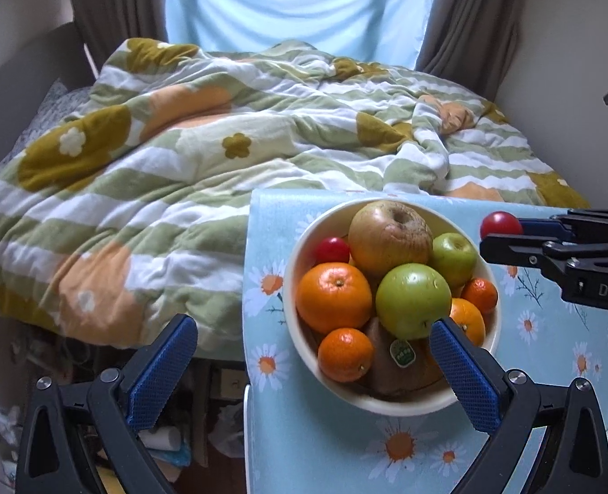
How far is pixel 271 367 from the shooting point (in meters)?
0.205

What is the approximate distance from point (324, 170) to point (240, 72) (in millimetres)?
388

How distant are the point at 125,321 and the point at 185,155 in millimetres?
364

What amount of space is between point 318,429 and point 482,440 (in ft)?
0.512

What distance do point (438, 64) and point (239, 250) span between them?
133.7cm

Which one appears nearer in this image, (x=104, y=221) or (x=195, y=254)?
(x=195, y=254)

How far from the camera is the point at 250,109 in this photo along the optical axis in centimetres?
68.1

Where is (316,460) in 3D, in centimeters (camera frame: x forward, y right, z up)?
(16.4, 0.7, -16.3)

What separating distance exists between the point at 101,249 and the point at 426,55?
1534 mm

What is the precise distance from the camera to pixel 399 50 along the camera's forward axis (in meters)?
1.132

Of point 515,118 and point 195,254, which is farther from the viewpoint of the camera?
point 515,118

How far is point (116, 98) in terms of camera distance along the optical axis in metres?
0.592

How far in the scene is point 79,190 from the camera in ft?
1.544

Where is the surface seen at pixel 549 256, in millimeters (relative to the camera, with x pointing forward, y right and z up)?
(102, 128, -7)

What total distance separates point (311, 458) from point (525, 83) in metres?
1.502

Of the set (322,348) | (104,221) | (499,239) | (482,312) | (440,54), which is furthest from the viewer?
(440,54)

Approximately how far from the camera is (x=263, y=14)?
0.948 m

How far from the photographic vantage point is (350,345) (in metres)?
0.163

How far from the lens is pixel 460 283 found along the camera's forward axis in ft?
0.693

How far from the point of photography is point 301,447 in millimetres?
169

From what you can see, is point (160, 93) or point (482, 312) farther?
point (160, 93)

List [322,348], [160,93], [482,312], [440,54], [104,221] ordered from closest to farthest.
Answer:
1. [322,348]
2. [482,312]
3. [104,221]
4. [160,93]
5. [440,54]

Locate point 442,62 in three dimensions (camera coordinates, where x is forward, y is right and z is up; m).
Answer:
(1.021, 0.681, 0.914)
